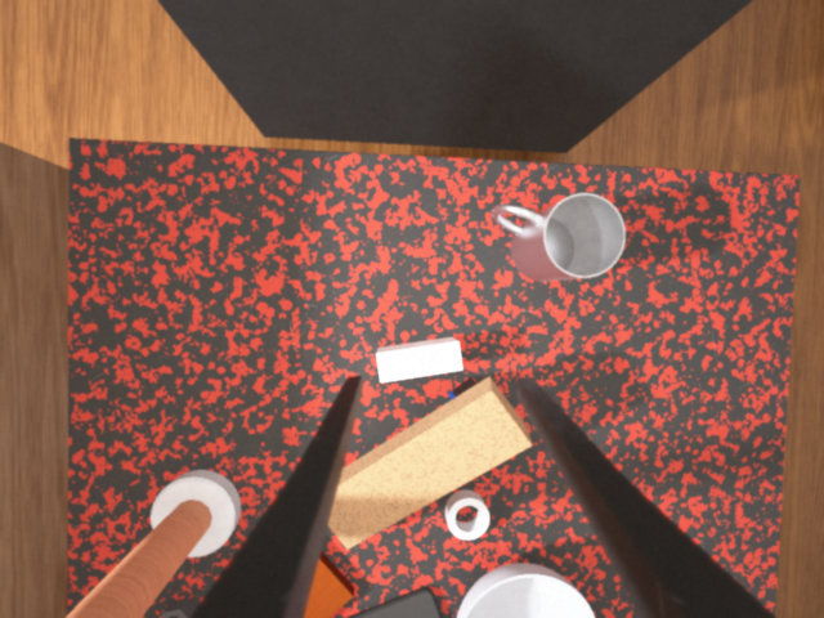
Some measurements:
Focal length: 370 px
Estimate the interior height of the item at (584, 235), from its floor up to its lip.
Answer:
9.3 cm
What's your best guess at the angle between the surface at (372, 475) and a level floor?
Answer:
15 deg
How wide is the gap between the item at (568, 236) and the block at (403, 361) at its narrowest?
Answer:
11.1 cm
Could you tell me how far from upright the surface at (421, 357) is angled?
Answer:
90 deg
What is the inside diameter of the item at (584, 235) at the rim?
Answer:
7.5 cm
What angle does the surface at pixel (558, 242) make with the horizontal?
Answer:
0 deg
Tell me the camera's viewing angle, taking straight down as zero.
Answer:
4 deg
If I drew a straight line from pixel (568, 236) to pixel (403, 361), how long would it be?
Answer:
24.4 cm
